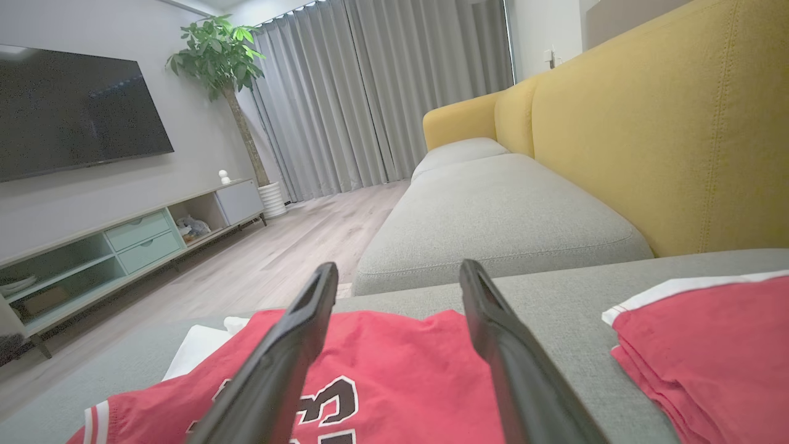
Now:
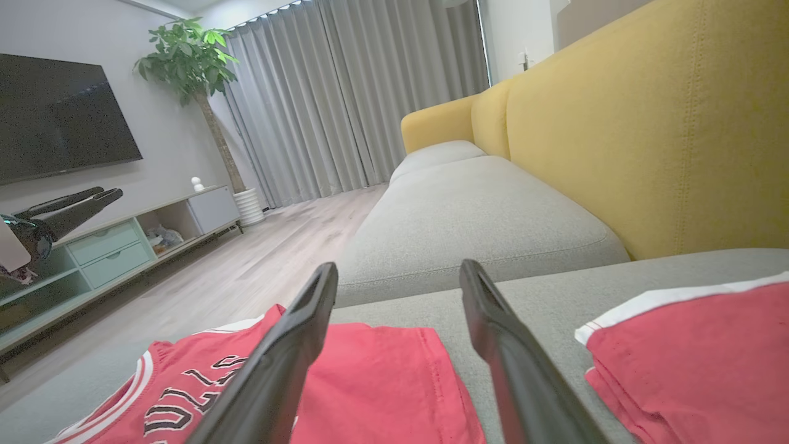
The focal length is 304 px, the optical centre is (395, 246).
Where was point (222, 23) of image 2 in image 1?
[250, 19]
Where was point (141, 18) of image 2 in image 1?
[173, 15]
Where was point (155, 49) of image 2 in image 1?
[187, 45]
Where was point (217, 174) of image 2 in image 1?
[242, 168]
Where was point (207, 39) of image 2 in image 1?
[236, 36]
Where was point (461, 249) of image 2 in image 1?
[488, 243]
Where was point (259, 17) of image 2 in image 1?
[285, 14]
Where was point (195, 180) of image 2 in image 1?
[222, 173]
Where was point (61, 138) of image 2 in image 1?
[99, 130]
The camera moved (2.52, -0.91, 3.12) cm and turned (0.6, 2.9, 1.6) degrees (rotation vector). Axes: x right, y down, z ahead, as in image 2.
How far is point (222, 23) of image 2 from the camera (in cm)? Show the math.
In image 1: (250, 19)
Lens distortion: small
With the camera's turn undone = (250, 19) rotated by (-0.6, -2.9, -1.6) degrees = (225, 22)
Disparity in x = 225 - 222 = 3 px, too small to triangulate
Estimated depth ≈ 321.3 cm
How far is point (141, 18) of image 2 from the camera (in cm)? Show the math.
In image 1: (173, 15)
Lens distortion: too large to triangulate
Estimated depth ≈ 258.9 cm
